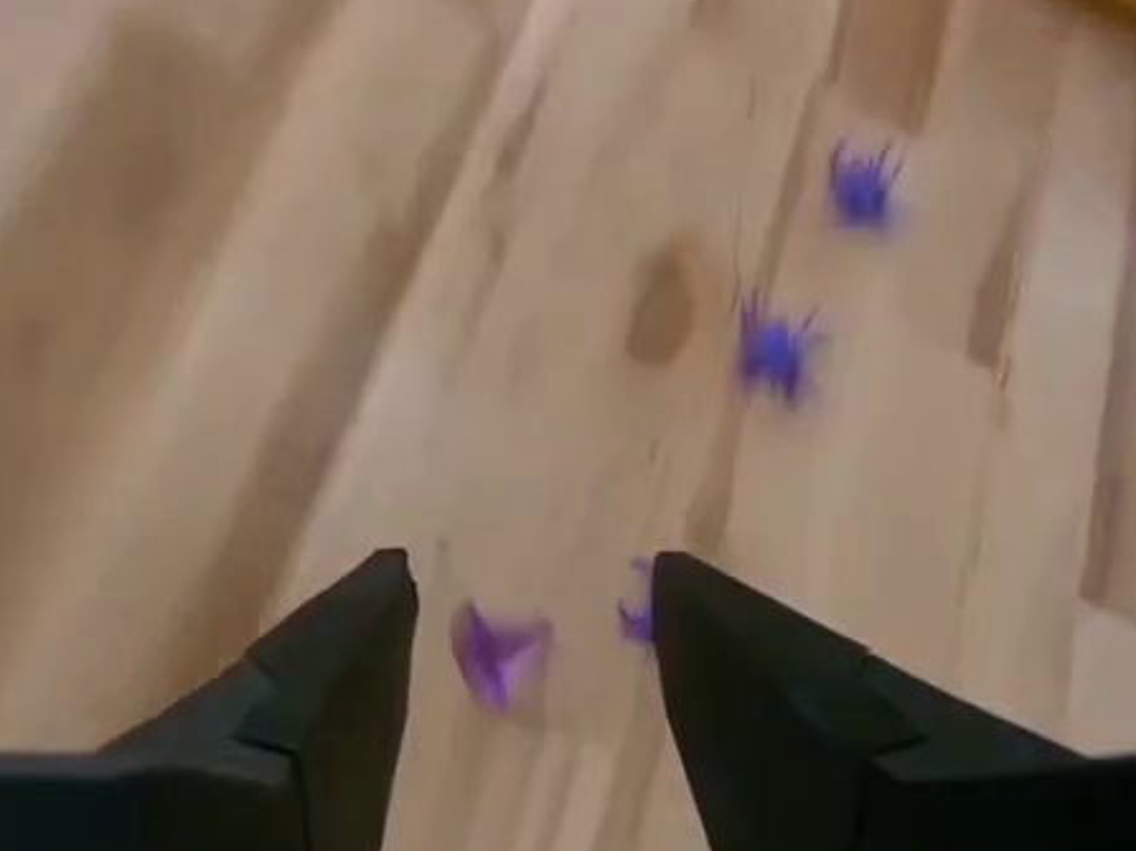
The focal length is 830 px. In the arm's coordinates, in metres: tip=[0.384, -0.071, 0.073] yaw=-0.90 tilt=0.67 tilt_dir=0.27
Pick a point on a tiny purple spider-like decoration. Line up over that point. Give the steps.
Tiny purple spider-like decoration: at (499, 649)
Going straight down, the gripper lands at: (407, 625)
Gap right in the image ~ 0.021 m
Gap up in the image ~ -0.005 m
Image right, in the arm's axes = (cos(yaw), sin(yaw)) = (cos(-0.90), sin(-0.90)) = (0.622, -0.783)
Image up, in the arm's axes = (-sin(yaw), cos(yaw)) = (0.783, 0.622)
Move = gap right * image right + gap up * image up = 0.021 * (0.622, -0.783) + (-0.005) * (0.783, 0.622) = (0.009, -0.020) m
New position = tip + move = (0.384, -0.071) + (0.009, -0.020) = (0.393, -0.091) m
Distance to move = sqrt(0.009**2 + (-0.020)**2) = 0.022 m
Lined up before the move (within 0.02 m)? 0.022 >= 0.02, so no
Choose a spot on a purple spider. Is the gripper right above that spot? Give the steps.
Purple spider: at (860, 179)
Going straight down, the gripper lands at: (407, 625)
Gap right in the image ~ 0.139 m
Gap up in the image ~ 0.137 m
Image right, in the arm's axes = (cos(yaw), sin(yaw)) = (cos(-0.90), sin(-0.90)) = (0.622, -0.783)
Image up, in the arm's axes = (-sin(yaw), cos(yaw)) = (0.783, 0.622)
Move = gap right * image right + gap up * image up = 0.139 * (0.622, -0.783) + 0.137 * (0.783, 0.622) = (0.194, -0.024) m
New position = tip + move = (0.384, -0.071) + (0.194, -0.024) = (0.578, -0.095) m
Distance to move = sqrt(0.194**2 + (-0.024)**2) = 0.195 m
Lined up (within 0.02 m)? 0.195 >= 0.02, so no
